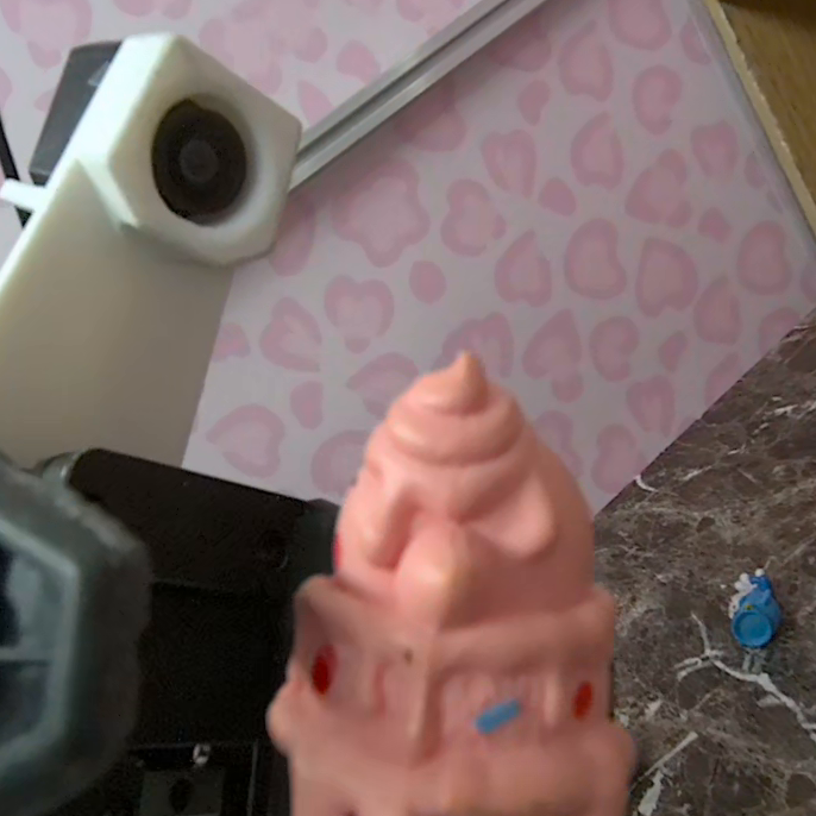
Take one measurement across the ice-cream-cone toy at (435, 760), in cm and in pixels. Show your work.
True span: about 3.3 cm
Opposite edges: (290, 773), (631, 744)
Span in pixels = sqrt((631 - 290)^2 + (773 - 744)^2) = 342 px
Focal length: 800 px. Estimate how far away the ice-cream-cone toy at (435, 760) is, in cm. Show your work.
Distance = focal length * true span / span in pixels = 800 * 3.3 / 342 = 7.7 cm
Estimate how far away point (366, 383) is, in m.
0.71
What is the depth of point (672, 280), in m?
0.80
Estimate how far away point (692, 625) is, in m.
0.54
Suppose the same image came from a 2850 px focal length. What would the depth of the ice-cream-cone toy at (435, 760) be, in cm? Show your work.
Distance = focal length * true span / span in pixels = 2850 * 3.3 / 342 = 27.5 cm
